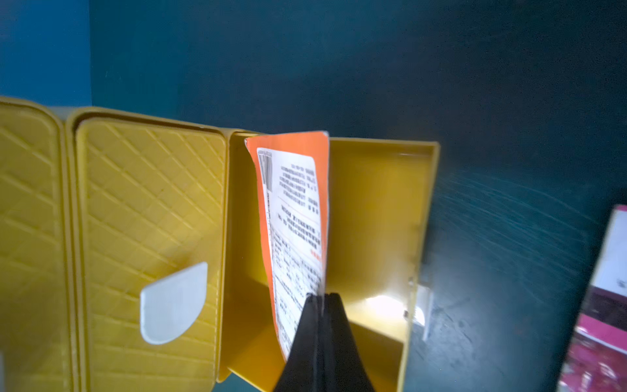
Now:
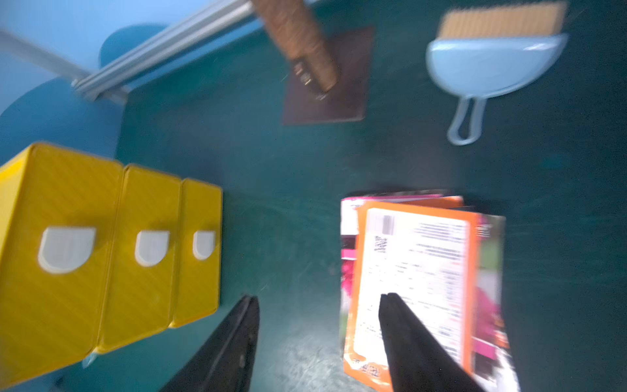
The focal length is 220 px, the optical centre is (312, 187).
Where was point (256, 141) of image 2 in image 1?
[351, 12]
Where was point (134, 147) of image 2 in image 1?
[110, 15]
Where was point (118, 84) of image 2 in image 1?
out of view
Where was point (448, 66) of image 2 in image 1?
out of view
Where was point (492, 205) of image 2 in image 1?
out of view
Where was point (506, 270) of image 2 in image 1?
out of view
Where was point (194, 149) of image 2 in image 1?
[211, 24]
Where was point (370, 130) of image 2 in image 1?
out of view
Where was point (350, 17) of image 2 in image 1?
out of view
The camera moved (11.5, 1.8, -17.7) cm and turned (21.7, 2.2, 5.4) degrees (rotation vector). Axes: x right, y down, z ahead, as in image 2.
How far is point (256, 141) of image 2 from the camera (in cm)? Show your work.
In image 1: (351, 12)
Lens distortion: small, but non-square pixels can throw off triangulation
Depth by eye ≈ 39.3 cm
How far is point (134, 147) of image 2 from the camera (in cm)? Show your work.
In image 1: (110, 15)
Lens distortion: small, but non-square pixels can throw off triangulation
Depth by eye ≈ 59.7 cm
